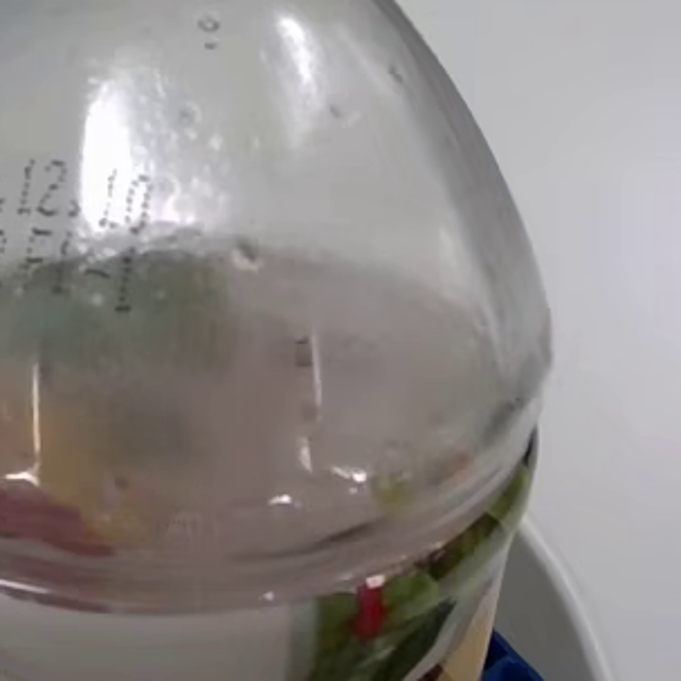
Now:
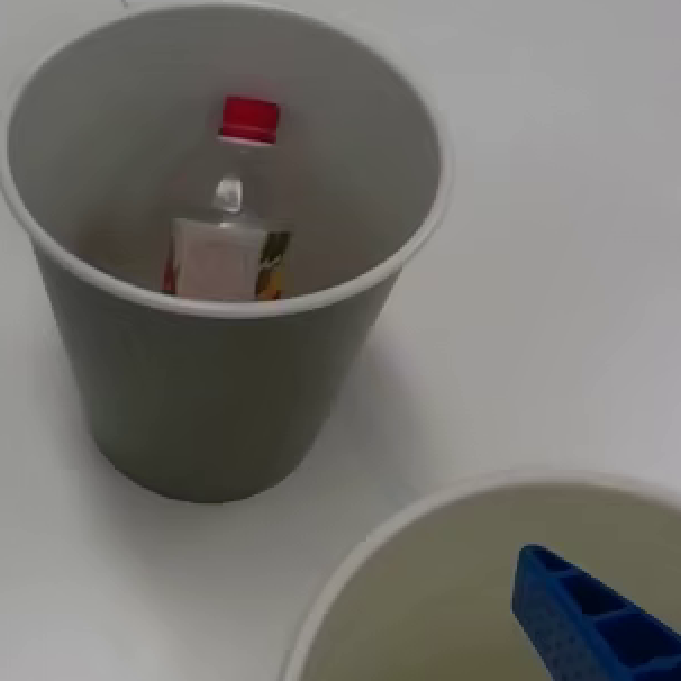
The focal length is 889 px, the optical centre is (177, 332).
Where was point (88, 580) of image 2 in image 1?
out of view
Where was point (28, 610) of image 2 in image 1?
out of view
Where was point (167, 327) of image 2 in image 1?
out of view
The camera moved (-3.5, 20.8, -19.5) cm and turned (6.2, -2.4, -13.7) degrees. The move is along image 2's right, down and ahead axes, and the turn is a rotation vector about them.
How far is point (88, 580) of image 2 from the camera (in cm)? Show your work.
Match in image 1: out of view, so can't triangulate
Depth ≈ 50.9 cm
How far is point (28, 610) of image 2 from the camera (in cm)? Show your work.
Match in image 1: out of view, so can't triangulate
Depth ≈ 49.8 cm
